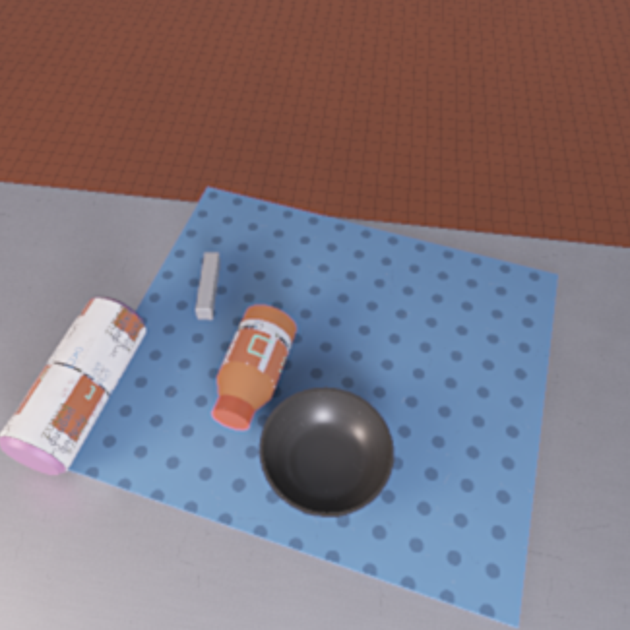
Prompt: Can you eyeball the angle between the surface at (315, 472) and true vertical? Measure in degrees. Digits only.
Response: 90

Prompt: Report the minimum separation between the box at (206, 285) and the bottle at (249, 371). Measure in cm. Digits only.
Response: 3.3

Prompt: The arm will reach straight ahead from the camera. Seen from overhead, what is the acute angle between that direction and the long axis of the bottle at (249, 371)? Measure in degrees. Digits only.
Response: 15

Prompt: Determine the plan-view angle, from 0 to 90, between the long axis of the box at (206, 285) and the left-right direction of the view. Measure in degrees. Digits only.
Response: 88

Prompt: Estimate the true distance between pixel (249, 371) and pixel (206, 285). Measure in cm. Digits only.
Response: 11.3

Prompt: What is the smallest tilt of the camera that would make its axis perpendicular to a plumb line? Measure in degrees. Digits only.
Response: 56

